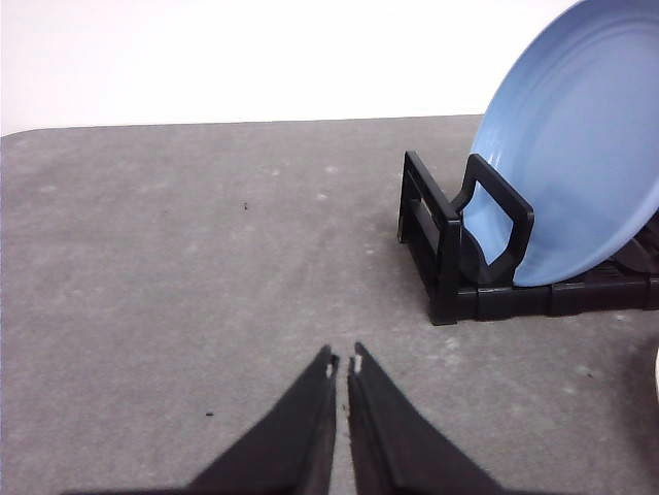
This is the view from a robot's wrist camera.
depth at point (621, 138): 28.9cm
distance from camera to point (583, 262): 26.4cm
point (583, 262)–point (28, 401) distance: 31.9cm
